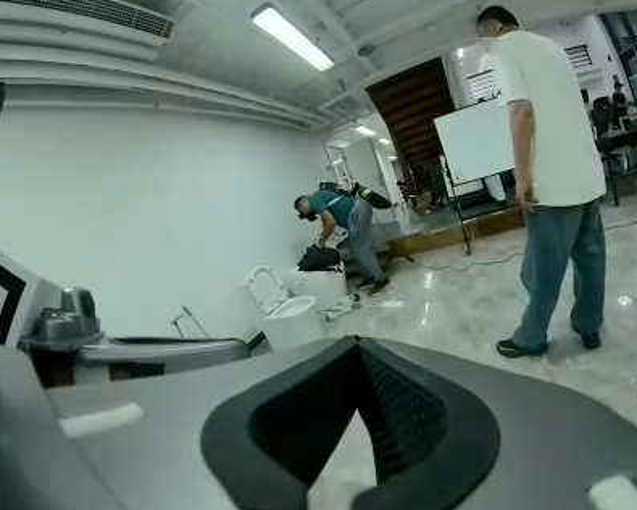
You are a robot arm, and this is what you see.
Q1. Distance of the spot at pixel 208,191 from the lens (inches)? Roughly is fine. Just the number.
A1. 92

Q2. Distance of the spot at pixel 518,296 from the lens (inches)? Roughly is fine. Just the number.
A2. 56

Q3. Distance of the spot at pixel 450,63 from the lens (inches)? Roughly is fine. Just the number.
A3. 98

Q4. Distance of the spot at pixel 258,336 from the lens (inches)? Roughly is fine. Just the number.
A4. 100

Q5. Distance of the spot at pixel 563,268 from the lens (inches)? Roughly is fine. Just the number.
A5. 29

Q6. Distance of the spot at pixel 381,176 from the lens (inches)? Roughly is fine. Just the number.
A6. 185

